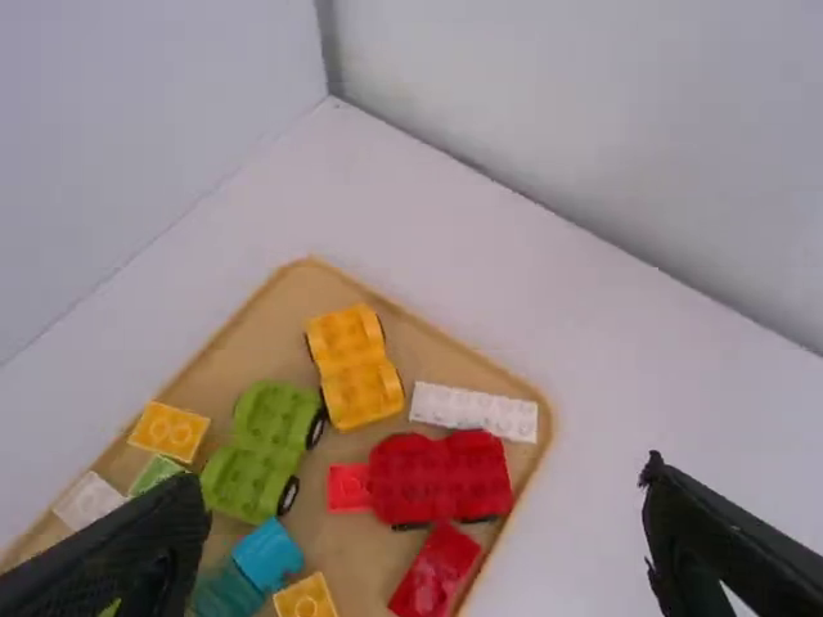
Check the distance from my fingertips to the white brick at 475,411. Roughly 29.2 centimeters.
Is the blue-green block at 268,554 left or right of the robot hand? Left.
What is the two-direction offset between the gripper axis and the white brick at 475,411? Right by 3.9 centimeters, down by 16.2 centimeters.
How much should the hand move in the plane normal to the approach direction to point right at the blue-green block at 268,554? Left by 9.7 centimeters, down by 19.9 centimeters.
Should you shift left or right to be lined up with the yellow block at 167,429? Left.
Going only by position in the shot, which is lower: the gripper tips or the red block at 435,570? The red block at 435,570.
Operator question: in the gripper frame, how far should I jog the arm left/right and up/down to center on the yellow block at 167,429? Left by 18.0 centimeters, down by 15.6 centimeters.
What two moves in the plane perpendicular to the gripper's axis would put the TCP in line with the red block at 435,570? Right by 0.8 centimeters, down by 21.5 centimeters.
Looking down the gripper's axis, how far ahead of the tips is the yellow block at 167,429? Roughly 20.9 centimeters.
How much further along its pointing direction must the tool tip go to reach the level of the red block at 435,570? Roughly 14.4 centimeters.
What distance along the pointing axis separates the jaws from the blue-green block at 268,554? Roughly 14.2 centimeters.
